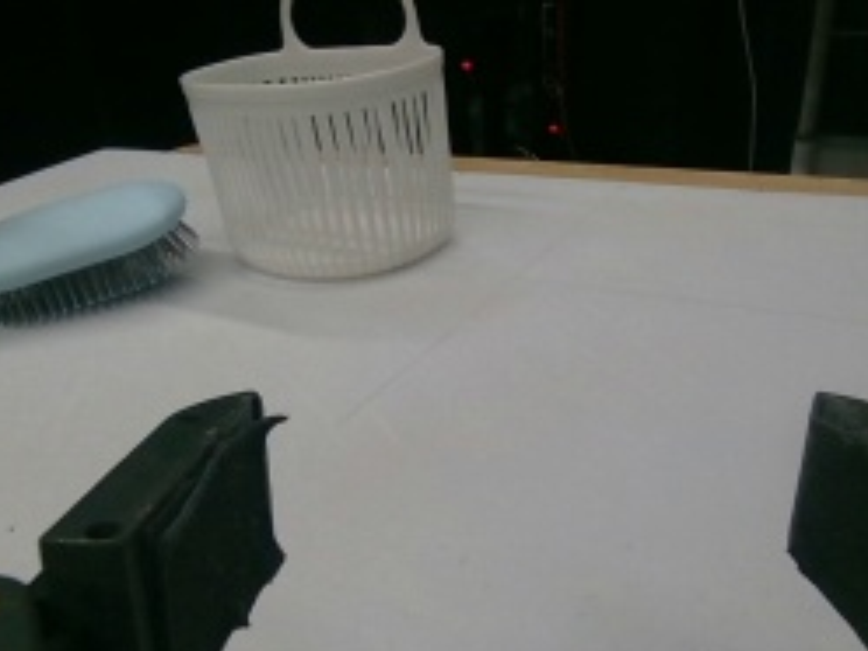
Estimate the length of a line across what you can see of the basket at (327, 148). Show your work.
Actual span ≈ 11.7 cm
Edges: (204, 150), (444, 128)
Apparent span = √((444 − 204)² + (150 − 128)²) = 241 px
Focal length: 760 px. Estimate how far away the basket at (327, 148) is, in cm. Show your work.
Depth = focal length × actual span / apparent span = 760 × 11.7 / 241 = 36.9 cm
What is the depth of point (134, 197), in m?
0.374
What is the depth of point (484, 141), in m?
2.015
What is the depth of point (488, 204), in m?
0.459
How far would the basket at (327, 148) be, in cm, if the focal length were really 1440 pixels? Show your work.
Depth = focal length × actual span / apparent span = 1440 × 11.7 / 241 = 69.9 cm
